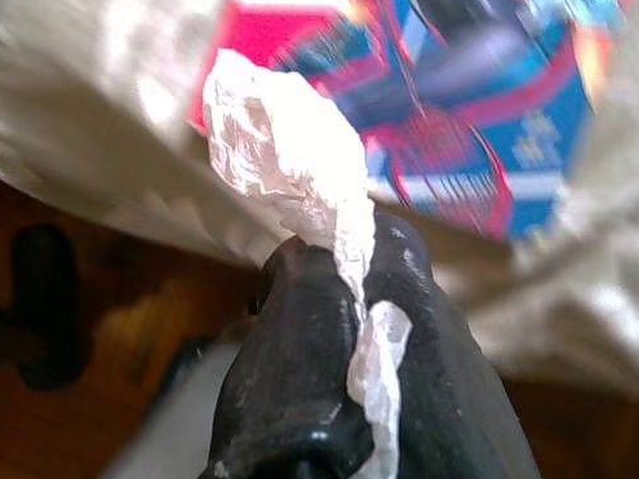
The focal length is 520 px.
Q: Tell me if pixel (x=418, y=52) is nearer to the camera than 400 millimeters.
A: Yes
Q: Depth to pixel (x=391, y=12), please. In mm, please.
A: 201 millimeters from the camera.
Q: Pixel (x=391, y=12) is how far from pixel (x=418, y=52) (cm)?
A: They're about 1.9 centimeters apart.
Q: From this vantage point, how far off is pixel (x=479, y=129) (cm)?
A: Looks like 20.3 centimeters.
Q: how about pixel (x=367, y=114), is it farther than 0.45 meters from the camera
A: No
